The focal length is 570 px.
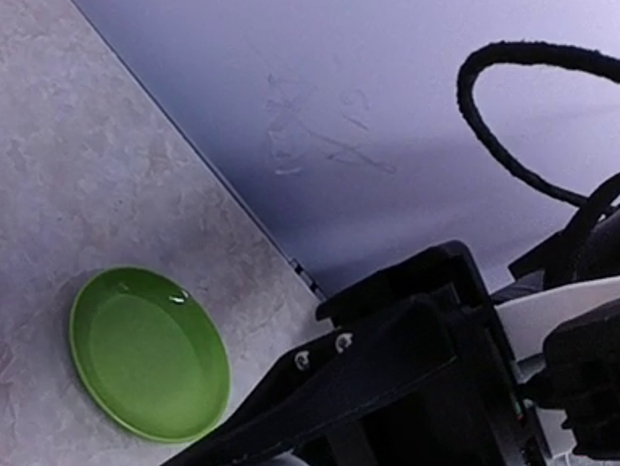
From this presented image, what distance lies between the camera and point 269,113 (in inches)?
27.98

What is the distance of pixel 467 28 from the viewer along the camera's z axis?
60.3 cm

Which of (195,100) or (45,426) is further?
(195,100)

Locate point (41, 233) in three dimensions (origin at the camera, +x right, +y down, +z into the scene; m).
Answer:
(-0.216, 0.000, 0.423)

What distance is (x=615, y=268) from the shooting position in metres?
0.185

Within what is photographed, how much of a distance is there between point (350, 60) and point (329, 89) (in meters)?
0.045

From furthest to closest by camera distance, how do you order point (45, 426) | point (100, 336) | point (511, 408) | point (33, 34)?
1. point (33, 34)
2. point (100, 336)
3. point (45, 426)
4. point (511, 408)

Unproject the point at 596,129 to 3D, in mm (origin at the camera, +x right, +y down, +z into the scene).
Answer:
(334, -118, 599)

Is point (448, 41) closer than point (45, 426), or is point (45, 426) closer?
point (45, 426)

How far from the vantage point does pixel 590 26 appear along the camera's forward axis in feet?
1.834

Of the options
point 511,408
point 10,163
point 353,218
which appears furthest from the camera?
point 353,218

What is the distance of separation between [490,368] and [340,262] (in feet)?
2.003

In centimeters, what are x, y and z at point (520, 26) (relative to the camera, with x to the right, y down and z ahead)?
(24.0, -23.0, 58.4)

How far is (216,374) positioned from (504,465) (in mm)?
359

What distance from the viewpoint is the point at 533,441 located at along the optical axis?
152mm

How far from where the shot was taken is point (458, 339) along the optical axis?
0.148m

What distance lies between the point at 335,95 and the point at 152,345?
1.262 ft

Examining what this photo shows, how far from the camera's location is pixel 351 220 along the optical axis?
0.734 m

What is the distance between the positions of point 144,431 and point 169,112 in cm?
48.3

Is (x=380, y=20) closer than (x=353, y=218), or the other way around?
(x=380, y=20)

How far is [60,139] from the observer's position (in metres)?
0.496

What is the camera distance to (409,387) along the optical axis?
0.455 ft

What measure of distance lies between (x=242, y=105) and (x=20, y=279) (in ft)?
1.342
